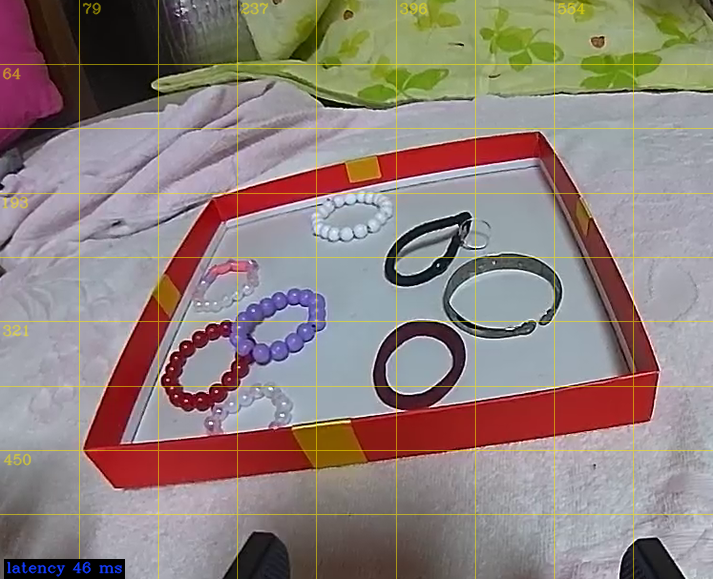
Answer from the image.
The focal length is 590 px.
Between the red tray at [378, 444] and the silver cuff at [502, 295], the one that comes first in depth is the red tray.
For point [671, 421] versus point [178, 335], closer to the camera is point [671, 421].
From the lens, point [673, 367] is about 24.4 cm away.
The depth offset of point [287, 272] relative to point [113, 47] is -60.1 cm.
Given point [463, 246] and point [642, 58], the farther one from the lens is point [642, 58].
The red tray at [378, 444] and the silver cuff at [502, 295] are 11.8 cm apart.
